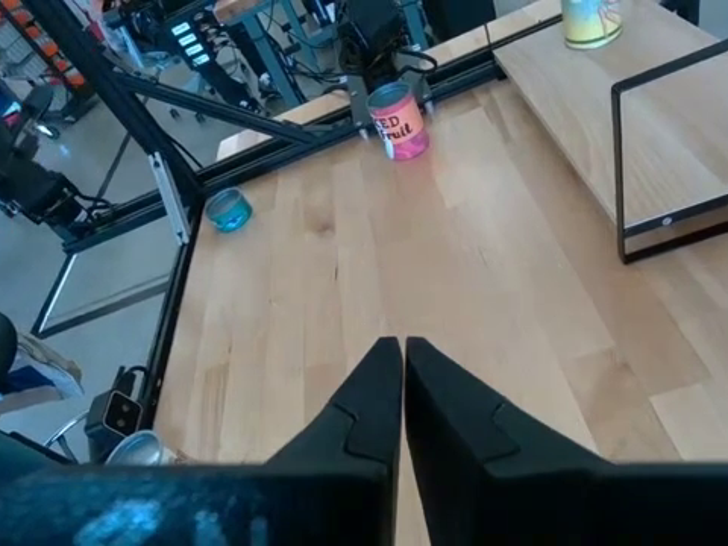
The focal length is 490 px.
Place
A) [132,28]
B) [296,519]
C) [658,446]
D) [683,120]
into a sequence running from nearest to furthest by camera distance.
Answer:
1. [296,519]
2. [658,446]
3. [683,120]
4. [132,28]

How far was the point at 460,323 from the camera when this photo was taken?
471 millimetres

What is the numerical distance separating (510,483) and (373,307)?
471 millimetres

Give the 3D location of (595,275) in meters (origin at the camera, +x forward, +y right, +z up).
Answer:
(0.448, 0.211, -0.002)

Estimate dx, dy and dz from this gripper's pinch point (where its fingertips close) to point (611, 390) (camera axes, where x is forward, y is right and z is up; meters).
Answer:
(0.266, 0.180, -0.072)

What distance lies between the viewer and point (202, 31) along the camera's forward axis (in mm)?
1871

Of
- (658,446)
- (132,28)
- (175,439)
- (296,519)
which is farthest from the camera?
(132,28)

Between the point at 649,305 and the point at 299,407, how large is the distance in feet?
1.070

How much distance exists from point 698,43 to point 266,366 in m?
0.592

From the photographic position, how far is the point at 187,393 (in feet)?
1.819

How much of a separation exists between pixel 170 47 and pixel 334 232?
1.746 metres

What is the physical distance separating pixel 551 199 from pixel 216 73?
74.15 inches

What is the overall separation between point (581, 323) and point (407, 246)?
0.215 metres

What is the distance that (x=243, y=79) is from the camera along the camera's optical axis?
2204 mm

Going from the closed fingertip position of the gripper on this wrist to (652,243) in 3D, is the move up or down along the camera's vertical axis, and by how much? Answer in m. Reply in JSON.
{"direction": "up", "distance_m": 0.044}

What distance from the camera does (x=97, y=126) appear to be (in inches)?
165.21

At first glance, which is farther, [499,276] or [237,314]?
[237,314]

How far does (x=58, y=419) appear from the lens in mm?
1697

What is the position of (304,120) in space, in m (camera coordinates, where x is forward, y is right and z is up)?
(0.886, -0.108, 0.276)

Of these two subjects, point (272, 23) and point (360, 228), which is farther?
point (272, 23)

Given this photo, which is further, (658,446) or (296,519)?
(658,446)

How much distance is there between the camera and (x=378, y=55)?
707 millimetres

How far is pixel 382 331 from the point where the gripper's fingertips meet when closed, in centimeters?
39.5

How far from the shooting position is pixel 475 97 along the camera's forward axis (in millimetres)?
719

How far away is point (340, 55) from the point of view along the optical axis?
726 mm

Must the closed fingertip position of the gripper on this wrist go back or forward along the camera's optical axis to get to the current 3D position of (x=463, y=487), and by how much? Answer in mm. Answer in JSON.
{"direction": "back", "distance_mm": 36}

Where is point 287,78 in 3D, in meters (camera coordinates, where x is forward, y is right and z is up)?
(1.983, -0.310, 0.791)
